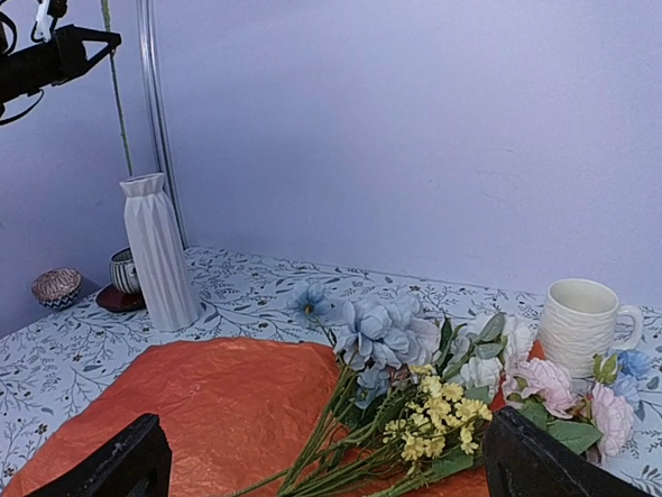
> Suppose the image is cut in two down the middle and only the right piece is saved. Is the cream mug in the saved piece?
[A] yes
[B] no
[A] yes
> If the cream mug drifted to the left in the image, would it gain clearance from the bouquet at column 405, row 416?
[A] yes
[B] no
[B] no
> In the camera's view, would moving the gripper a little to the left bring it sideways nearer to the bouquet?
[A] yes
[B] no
[B] no
